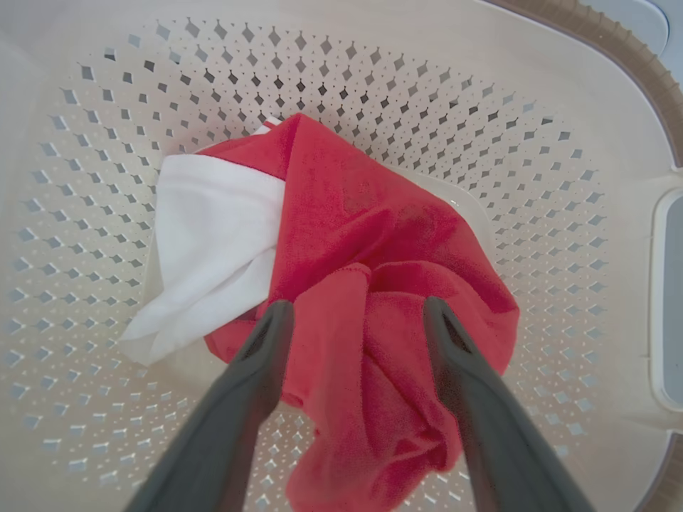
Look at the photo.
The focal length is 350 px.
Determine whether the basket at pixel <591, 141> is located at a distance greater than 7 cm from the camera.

Yes.

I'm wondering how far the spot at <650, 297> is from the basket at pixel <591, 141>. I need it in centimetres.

6.9

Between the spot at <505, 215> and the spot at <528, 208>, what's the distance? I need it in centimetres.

1.7

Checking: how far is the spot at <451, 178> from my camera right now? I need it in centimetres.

22.8

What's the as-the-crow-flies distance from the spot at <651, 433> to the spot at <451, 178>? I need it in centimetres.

16.8

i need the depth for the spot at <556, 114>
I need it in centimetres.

14.8

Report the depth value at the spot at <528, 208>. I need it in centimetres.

18.1

